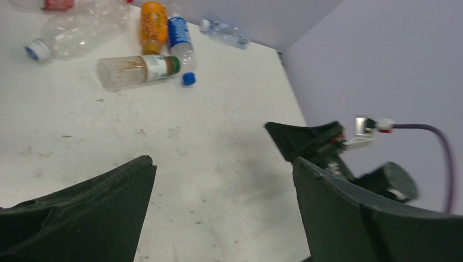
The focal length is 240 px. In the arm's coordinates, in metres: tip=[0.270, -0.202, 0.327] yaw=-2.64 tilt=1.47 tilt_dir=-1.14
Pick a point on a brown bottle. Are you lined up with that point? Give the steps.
Brown bottle: pixel (136, 70)
Going straight down, the gripper lands at: (107, 229)
Gap right in the image ≈ -0.034 m (measured parallel to the ground, though from here the point appears right of the landing spot)
Gap up in the image ≈ 0.282 m
Image right, in the arm's axes = (cos(yaw), sin(yaw)) = (cos(-2.64), sin(-2.64)) = (-0.877, -0.481)
Image up, in the arm's axes = (-sin(yaw), cos(yaw)) = (0.481, -0.877)
Move = gap right × image right + gap up × image up = -0.034 × (-0.877, -0.481) + 0.282 × (0.481, -0.877) = (0.165, -0.231) m
Goal = tip + move = (0.270, -0.202) + (0.165, -0.231) = (0.435, -0.433) m
Length of the move = √(0.165² + (-0.231)²) = 0.284 m
Lined up (within 0.02 m)? 0.284 ≥ 0.02, so no
